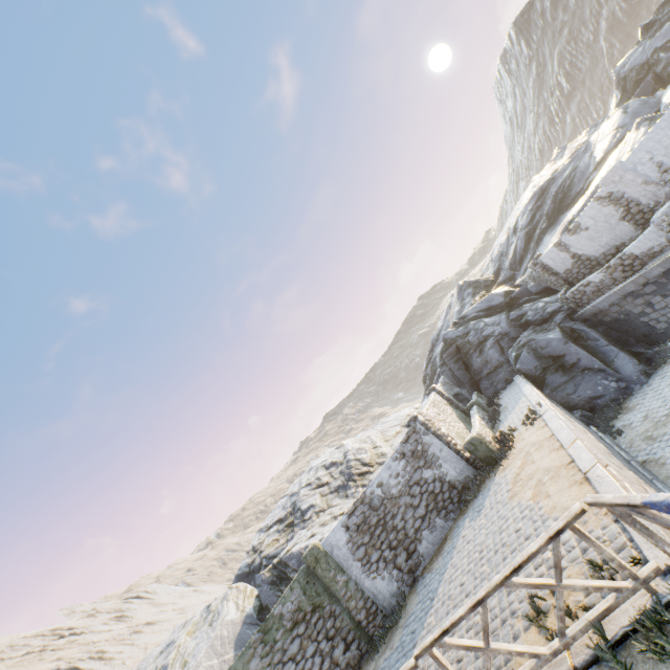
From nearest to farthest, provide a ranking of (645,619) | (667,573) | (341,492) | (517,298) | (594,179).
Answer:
(645,619), (667,573), (341,492), (517,298), (594,179)

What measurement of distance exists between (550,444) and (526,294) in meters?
12.9

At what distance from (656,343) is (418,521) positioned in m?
12.4

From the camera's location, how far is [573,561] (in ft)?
18.2

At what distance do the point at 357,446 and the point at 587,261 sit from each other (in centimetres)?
1622

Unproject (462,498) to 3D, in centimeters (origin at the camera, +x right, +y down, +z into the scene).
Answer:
(453, 583, 1192)

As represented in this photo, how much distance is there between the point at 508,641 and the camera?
18.3 feet

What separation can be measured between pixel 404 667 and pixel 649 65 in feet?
124

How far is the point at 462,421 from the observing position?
1670cm

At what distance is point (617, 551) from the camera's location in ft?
16.2

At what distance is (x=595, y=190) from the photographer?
19625 millimetres

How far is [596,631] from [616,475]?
9.73 ft

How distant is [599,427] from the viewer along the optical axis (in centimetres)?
1409

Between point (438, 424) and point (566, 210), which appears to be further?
point (566, 210)

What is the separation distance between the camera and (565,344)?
53.0ft

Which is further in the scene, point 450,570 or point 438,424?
point 438,424

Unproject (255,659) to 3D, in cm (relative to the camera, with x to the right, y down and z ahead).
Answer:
(-237, 971, 1004)

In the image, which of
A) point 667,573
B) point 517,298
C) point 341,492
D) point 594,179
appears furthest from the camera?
point 594,179

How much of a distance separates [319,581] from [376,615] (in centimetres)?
196

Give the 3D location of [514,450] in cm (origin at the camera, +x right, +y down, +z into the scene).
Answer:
(603, 389, 1126)

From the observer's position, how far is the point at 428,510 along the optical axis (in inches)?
463

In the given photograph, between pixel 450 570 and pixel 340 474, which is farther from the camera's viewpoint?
pixel 340 474

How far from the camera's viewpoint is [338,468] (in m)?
21.2
